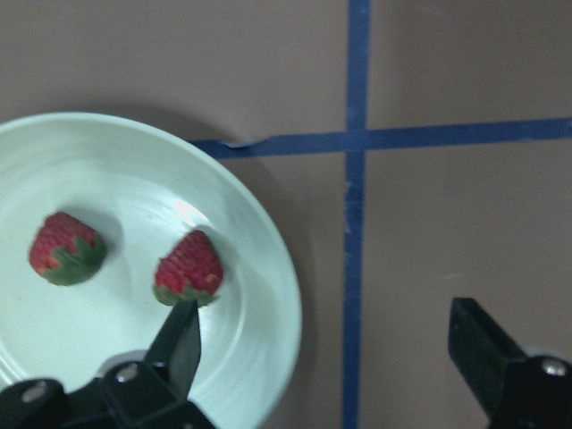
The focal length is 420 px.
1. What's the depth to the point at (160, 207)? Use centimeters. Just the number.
20.2
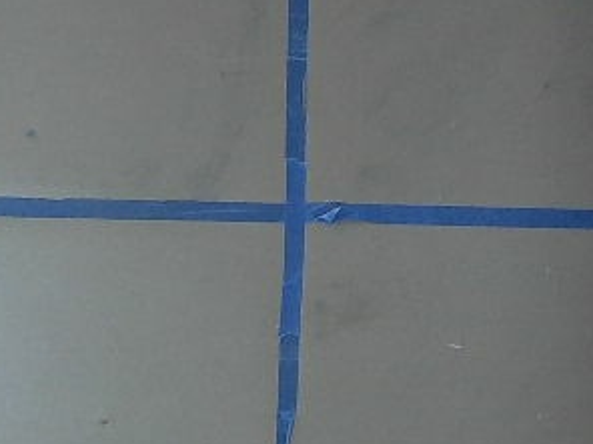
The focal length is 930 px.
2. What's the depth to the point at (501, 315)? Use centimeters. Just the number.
47.8
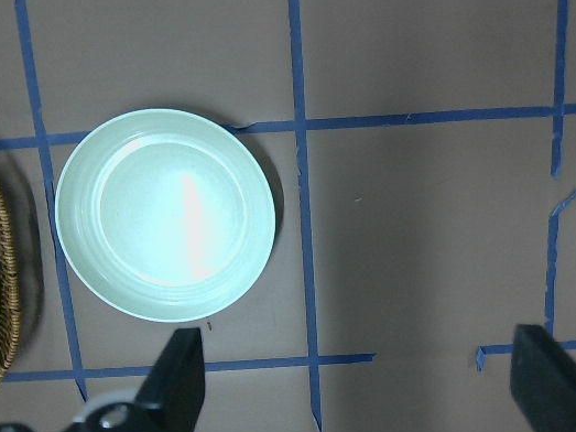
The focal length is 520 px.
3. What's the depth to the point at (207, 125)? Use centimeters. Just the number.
45.6
